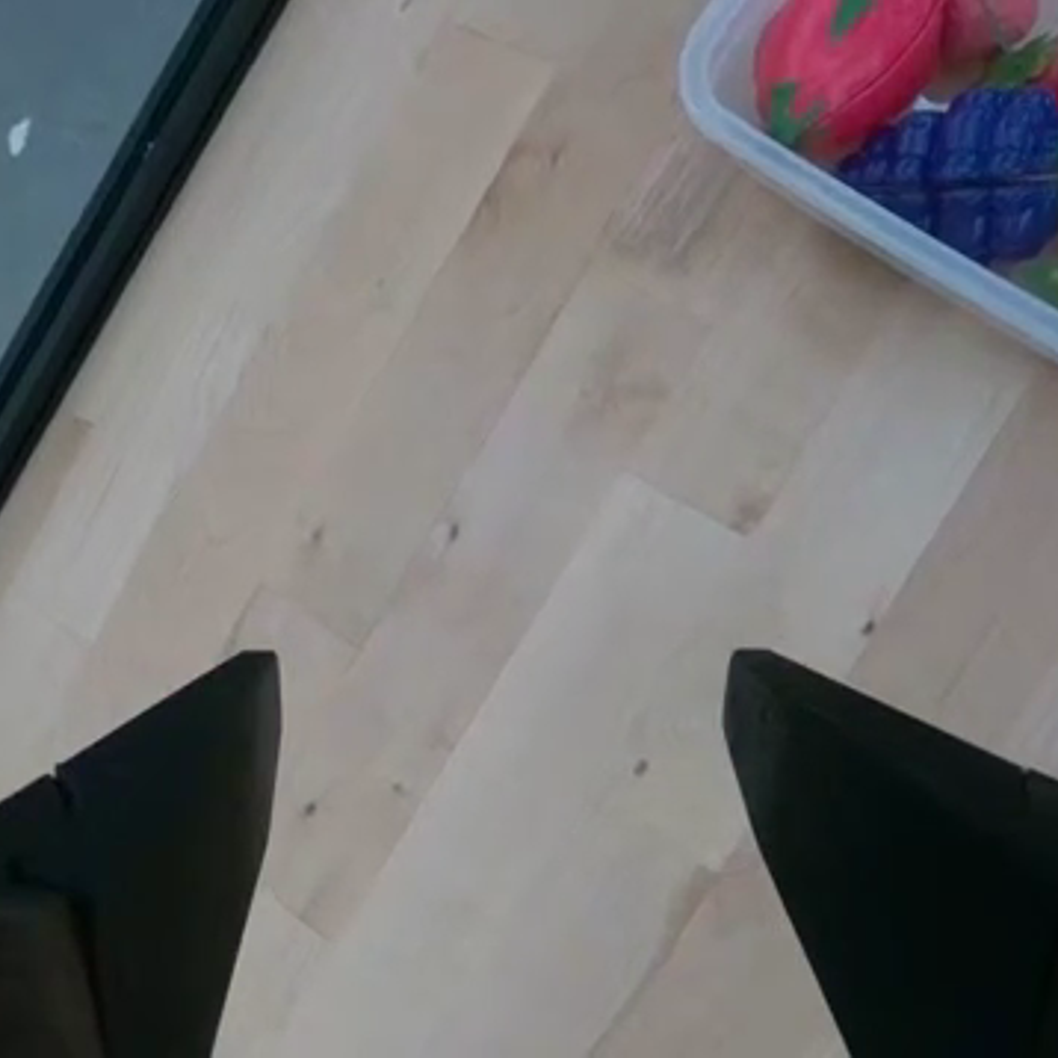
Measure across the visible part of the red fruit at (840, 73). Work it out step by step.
Physical size ≈ 5.1 cm
Opposite edges: (755, 73), (935, 73)
Size in pixels = 935 − 755 = 180 px
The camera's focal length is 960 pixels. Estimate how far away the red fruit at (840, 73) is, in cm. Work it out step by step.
Depth = focal length × physical size / size in pixels = 960 × 5.1 / 180 = 27.2 cm
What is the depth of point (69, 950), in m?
0.058
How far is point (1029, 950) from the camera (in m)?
0.061
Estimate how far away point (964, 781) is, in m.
0.072
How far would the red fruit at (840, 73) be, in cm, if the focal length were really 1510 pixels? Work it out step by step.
Depth = focal length × physical size / size in pixels = 1510 × 5.1 / 180 = 42.8 cm
